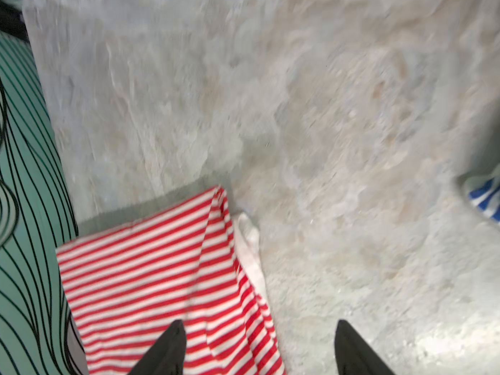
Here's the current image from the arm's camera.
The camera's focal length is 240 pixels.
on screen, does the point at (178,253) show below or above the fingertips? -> above
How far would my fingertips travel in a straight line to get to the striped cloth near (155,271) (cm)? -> around 15.2 cm
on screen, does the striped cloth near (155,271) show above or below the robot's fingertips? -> above
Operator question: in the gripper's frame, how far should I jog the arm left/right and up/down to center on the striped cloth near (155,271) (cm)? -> 9.1 cm to the left, then 6.7 cm down
